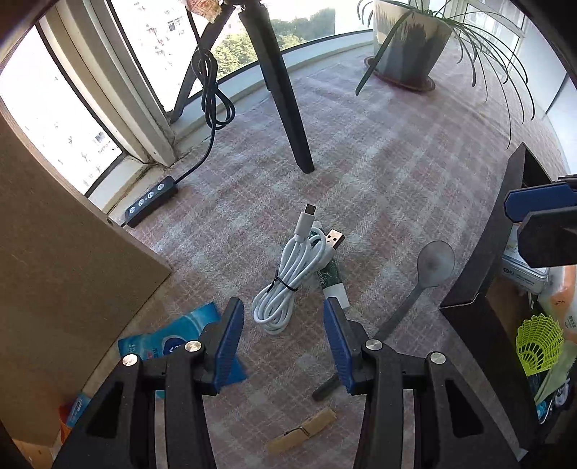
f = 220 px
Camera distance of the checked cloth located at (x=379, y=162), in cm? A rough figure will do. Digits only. 20
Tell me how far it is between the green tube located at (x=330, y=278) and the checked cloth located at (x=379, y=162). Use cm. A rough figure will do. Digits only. 13
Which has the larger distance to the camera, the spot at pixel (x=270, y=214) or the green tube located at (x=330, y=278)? spot at pixel (x=270, y=214)
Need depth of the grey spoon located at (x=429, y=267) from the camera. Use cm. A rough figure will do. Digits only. 15
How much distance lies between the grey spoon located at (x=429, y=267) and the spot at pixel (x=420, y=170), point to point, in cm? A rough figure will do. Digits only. 11
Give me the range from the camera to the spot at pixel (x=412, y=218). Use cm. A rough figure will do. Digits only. 18
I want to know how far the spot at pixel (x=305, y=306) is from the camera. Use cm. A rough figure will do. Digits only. 16
